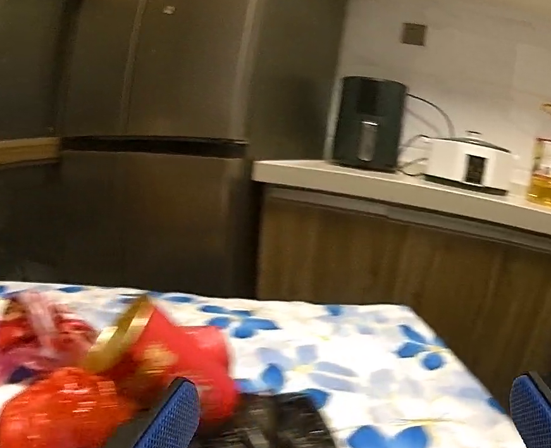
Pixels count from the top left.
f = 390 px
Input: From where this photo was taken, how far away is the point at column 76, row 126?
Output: roughly 42.9 inches
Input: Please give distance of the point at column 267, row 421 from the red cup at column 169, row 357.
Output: roughly 2.8 inches
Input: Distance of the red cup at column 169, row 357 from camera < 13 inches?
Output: yep
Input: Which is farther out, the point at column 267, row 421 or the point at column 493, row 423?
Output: the point at column 493, row 423
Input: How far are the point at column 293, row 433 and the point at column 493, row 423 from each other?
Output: roughly 8.3 inches
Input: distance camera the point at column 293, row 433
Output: roughly 8.1 inches
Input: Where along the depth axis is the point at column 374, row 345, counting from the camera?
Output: roughly 17.0 inches
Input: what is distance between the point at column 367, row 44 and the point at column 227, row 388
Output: roughly 55.9 inches
